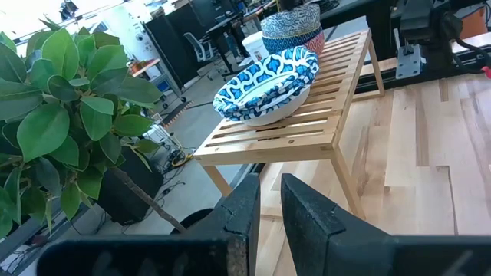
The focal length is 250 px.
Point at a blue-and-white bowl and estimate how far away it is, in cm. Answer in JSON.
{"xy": [284, 87], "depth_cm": 33.0}
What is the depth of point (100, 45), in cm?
23.6
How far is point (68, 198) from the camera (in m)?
0.237
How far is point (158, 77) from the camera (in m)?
5.195
